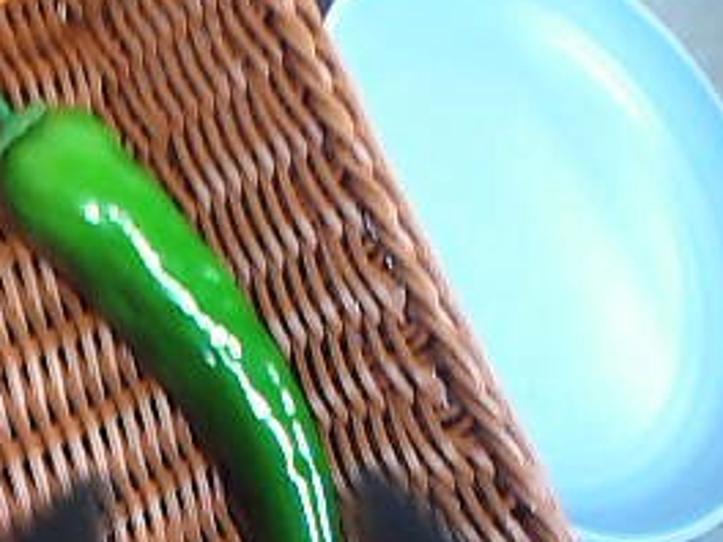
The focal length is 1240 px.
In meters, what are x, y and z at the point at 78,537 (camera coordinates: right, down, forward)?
(-0.025, 0.023, 0.108)

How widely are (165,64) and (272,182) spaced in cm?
4.4

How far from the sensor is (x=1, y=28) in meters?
0.319

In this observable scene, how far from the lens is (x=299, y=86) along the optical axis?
0.308 m

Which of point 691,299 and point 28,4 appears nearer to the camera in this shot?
point 28,4

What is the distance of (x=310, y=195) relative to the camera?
31.1cm

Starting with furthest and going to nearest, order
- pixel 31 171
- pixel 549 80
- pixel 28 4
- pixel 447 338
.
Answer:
1. pixel 549 80
2. pixel 28 4
3. pixel 447 338
4. pixel 31 171

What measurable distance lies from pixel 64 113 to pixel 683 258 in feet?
0.857

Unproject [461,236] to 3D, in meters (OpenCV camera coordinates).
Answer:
(0.032, -0.011, 0.406)

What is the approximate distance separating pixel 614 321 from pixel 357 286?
0.152 metres

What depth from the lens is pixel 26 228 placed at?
0.287 m

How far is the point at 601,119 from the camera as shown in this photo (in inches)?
18.37

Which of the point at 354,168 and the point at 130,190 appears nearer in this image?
the point at 130,190

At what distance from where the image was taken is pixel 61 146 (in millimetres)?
278

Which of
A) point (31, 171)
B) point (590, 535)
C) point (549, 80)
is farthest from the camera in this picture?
point (549, 80)

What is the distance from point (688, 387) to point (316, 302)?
0.180 m

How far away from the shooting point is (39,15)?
33.0 cm

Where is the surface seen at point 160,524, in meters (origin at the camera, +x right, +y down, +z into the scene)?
(-0.049, 0.062, 0.303)

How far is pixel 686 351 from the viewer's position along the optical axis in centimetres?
44.8

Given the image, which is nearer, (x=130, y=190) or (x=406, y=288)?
(x=130, y=190)

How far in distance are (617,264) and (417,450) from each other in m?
0.159

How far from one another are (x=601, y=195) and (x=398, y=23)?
100mm

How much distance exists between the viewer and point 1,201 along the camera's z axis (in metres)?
0.287
